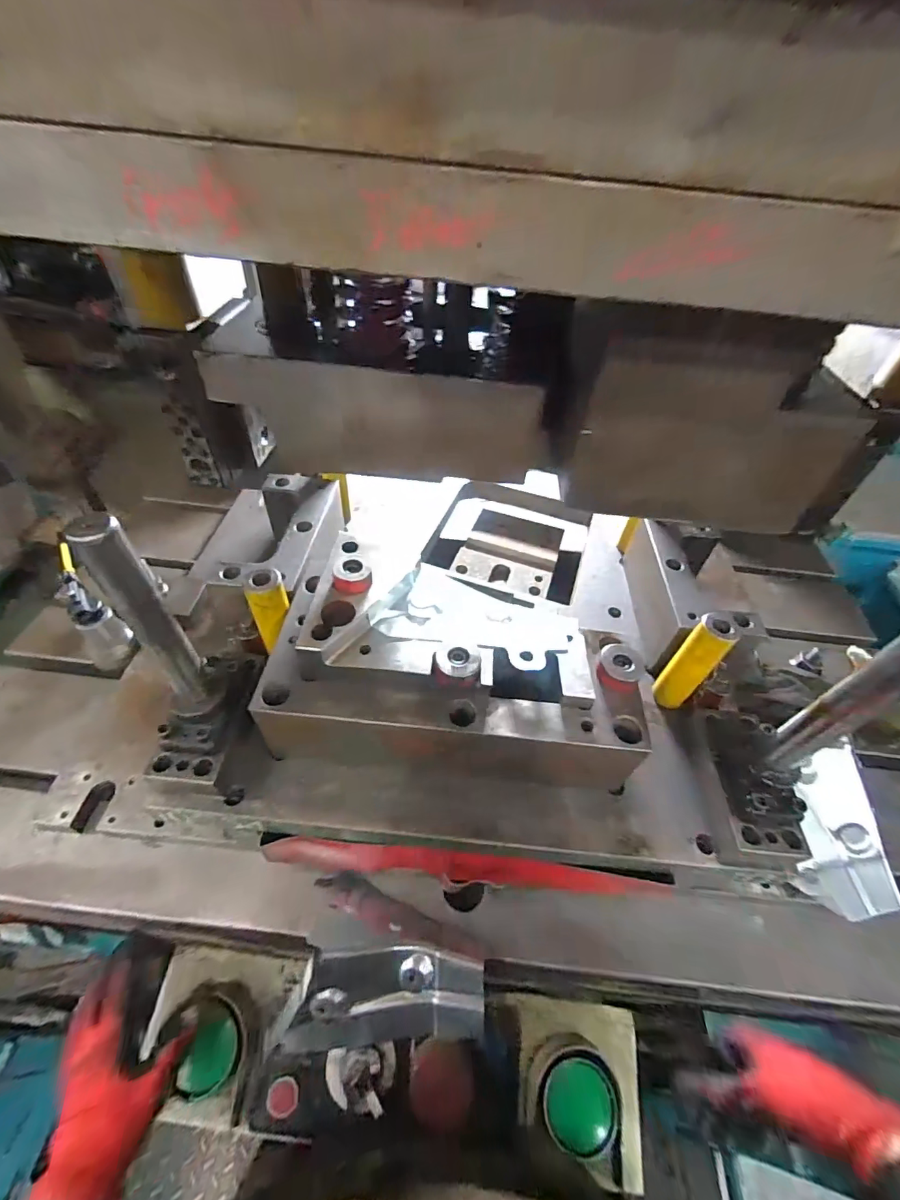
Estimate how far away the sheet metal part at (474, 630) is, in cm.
50.3
